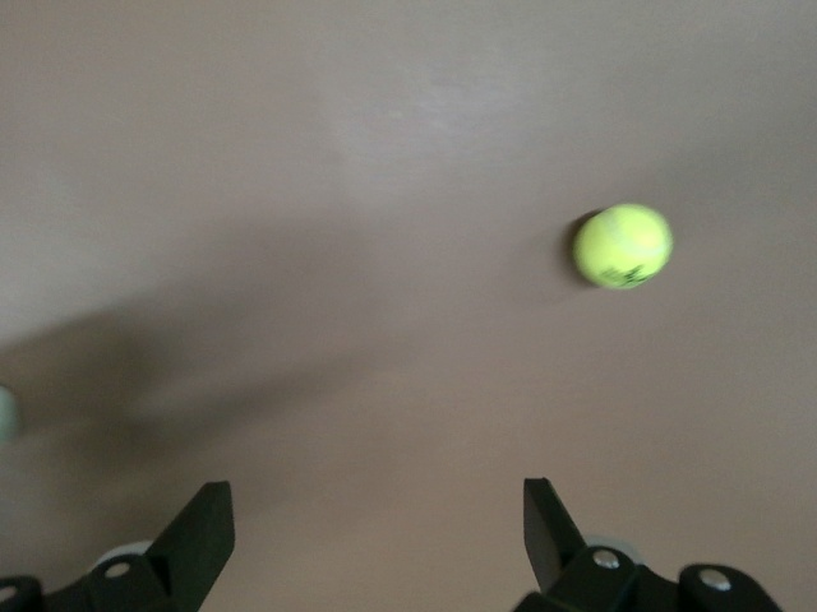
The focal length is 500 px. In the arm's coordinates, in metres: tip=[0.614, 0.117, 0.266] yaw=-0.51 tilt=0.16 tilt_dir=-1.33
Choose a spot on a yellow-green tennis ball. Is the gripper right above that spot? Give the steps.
Yellow-green tennis ball: at (622, 247)
Where the gripper would land: (361, 307)
Error right in the image ≈ 0.201 m
Error up in the image ≈ 0.051 m
Image right, in the arm's axes = (cos(yaw), sin(yaw)) = (cos(-0.51), sin(-0.51)) = (0.873, -0.488)
Image up, in the arm's axes = (-sin(yaw), cos(yaw)) = (0.488, 0.873)
Move = error right · image right + error up · image up = 0.201 · (0.873, -0.488) + 0.051 · (0.488, 0.873) = (0.200, -0.054) m
Target = tip + move = (0.614, 0.117) + (0.200, -0.054) = (0.814, 0.063) m
Distance to move = √(0.200² + (-0.054)²) = 0.207 m
Lined up (within 0.02 m)? 0.207 ≥ 0.02, so no
